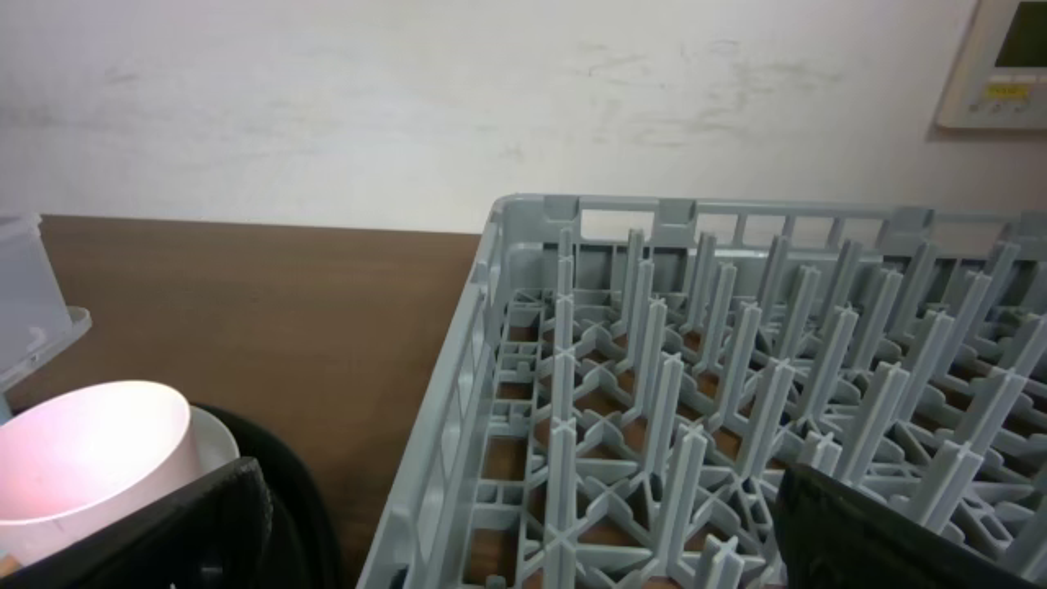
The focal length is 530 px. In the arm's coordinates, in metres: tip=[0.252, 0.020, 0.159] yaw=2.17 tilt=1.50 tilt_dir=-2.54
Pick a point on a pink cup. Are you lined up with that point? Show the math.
Pink cup: pixel (90, 467)
Going straight down, the gripper lands: below the image
Offset right in the image ≈ -0.179 m
Offset up in the image ≈ 0.089 m
Image right, in the arm's axes = (cos(yaw), sin(yaw)) = (cos(2.17), sin(2.17)) = (-0.564, 0.826)
Image up, in the arm's axes = (-sin(yaw), cos(yaw)) = (-0.826, -0.564)
Move = offset right × image right + offset up × image up = -0.179 × (-0.564, 0.826) + 0.089 × (-0.826, -0.564) = (0.027, -0.198) m
Target = tip + move = (0.252, 0.020) + (0.027, -0.198) = (0.279, -0.178) m
Length of the move = √(0.027² + (-0.198)²) = 0.200 m
Lined up (within 0.02 m)? 0.200 ≥ 0.02, so no
